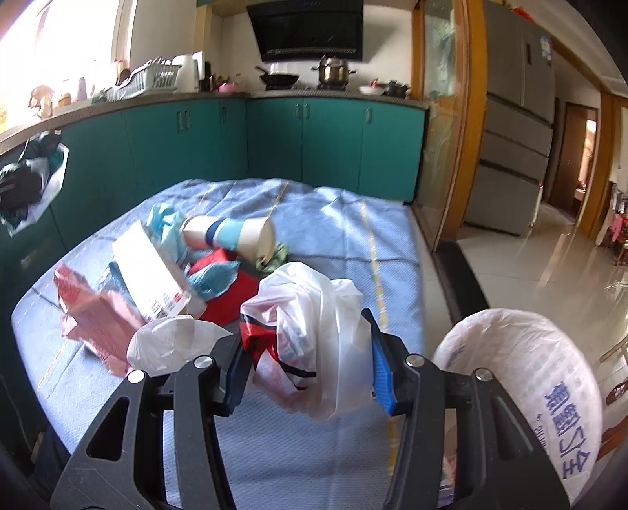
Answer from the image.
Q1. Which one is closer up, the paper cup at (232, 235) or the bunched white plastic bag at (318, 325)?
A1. The bunched white plastic bag is nearer the lens.

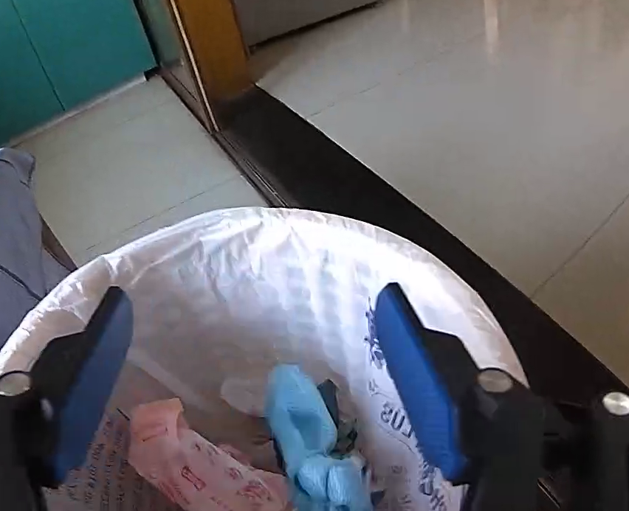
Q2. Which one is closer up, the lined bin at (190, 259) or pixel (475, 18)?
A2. The lined bin at (190, 259) is nearer the lens.

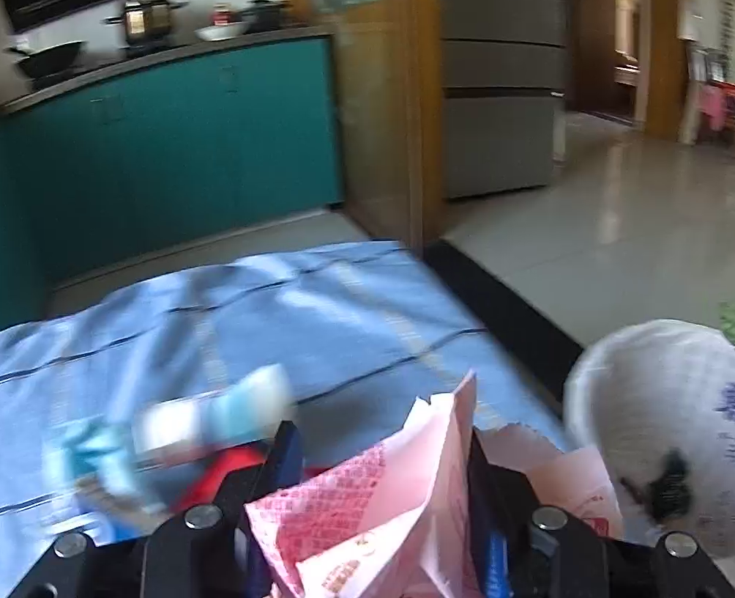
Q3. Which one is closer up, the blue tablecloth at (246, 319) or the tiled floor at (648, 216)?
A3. The blue tablecloth is nearer the lens.

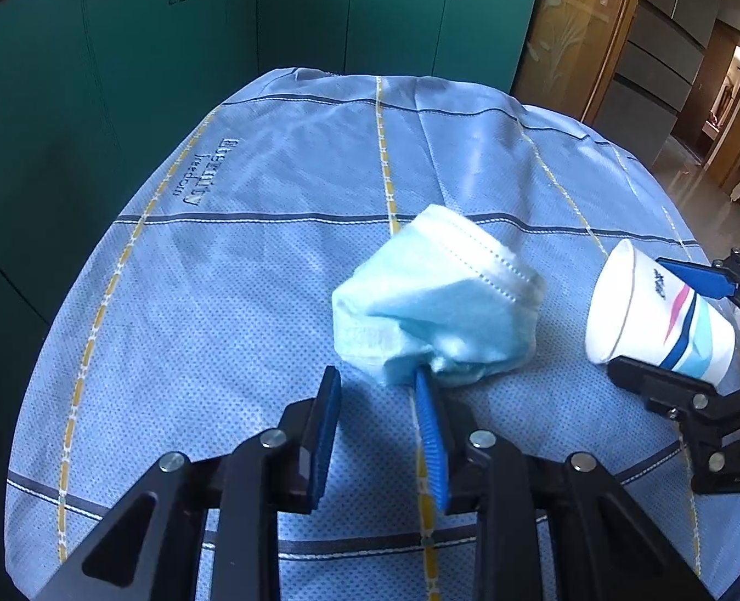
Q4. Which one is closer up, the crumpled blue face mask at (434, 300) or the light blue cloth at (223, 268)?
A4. The crumpled blue face mask is nearer the lens.

